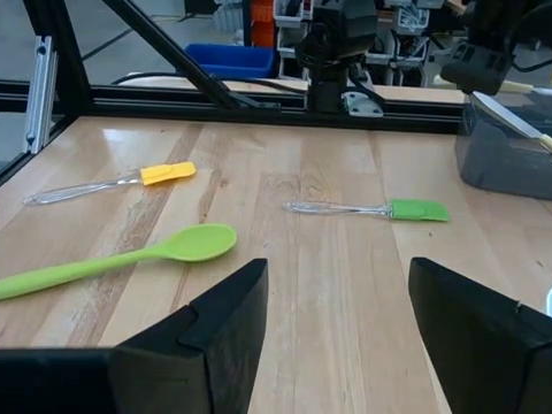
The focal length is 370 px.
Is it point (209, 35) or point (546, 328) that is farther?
point (209, 35)

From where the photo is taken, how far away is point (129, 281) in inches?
12.49

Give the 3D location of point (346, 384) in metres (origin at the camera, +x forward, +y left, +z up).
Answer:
(0.245, -0.048, -0.119)

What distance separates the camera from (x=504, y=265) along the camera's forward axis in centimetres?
32.8

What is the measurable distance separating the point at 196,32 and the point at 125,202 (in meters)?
3.553

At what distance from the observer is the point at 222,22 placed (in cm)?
257.5

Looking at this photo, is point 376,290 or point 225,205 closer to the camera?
point 376,290

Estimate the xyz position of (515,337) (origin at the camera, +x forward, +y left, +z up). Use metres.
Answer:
(0.059, -0.040, -0.022)

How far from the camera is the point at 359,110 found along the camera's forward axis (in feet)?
1.759

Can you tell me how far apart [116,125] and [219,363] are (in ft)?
1.761

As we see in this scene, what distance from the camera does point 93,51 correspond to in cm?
317.8

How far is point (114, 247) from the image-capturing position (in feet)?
1.142

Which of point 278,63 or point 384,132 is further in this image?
point 278,63

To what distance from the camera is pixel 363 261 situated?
333 millimetres

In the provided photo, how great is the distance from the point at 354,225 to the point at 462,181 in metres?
0.167

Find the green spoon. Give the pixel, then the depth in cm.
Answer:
(116, 263), 32.0 cm

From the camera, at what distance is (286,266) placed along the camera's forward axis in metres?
0.329

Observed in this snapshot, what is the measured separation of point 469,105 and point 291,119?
0.236 meters
